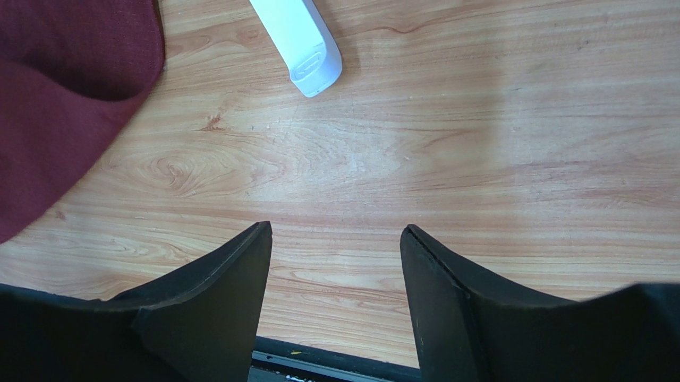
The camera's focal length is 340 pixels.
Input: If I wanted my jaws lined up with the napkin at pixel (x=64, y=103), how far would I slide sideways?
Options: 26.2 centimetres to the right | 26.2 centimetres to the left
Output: 26.2 centimetres to the left
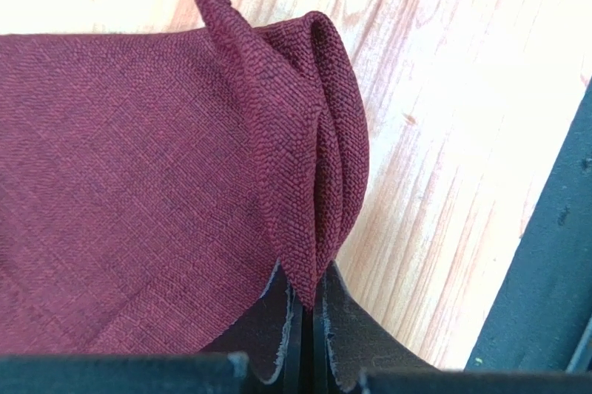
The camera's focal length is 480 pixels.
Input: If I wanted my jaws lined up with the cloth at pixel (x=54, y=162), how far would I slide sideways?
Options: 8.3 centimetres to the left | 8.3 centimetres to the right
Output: 8.3 centimetres to the left
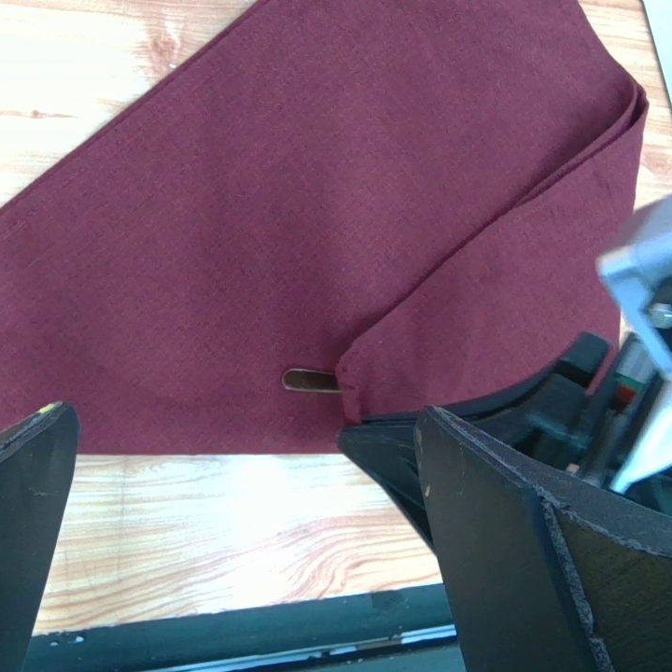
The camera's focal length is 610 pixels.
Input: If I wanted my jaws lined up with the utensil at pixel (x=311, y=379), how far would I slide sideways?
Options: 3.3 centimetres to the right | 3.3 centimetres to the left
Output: 3.3 centimetres to the right
